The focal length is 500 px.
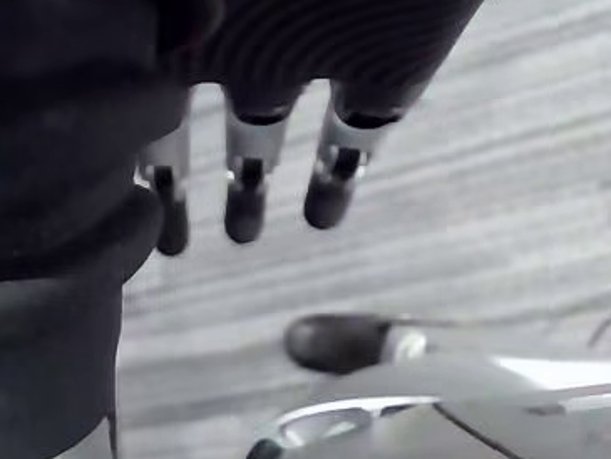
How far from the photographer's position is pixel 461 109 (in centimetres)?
61.7

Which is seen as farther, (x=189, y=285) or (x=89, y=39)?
(x=189, y=285)

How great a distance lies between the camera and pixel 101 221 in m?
0.06

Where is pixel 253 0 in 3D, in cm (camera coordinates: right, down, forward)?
(-0.8, -3.1, 7.6)

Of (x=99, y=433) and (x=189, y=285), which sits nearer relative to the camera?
(x=99, y=433)

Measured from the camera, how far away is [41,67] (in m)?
0.04

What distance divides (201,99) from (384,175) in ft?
0.78

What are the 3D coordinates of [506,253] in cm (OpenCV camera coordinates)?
(20.8, 2.9, 58.9)

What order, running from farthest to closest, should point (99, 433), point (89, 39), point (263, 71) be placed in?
point (263, 71)
point (99, 433)
point (89, 39)

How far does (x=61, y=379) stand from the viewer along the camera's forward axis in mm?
61

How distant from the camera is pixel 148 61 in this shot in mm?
53

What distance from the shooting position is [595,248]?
58.4cm

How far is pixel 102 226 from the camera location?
0.194ft

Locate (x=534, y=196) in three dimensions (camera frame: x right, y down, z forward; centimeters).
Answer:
(23.5, -3.0, 59.8)

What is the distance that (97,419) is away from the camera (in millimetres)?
70

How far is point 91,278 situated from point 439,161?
0.58 m

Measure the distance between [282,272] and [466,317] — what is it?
0.20 metres

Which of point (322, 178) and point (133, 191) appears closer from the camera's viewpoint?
point (133, 191)

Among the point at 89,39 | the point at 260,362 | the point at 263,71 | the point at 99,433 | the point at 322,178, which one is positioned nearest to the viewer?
the point at 89,39

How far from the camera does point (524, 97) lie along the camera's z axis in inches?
24.30

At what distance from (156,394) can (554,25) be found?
59.3cm

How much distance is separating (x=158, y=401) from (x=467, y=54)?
521 mm

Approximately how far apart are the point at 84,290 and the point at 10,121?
22 mm
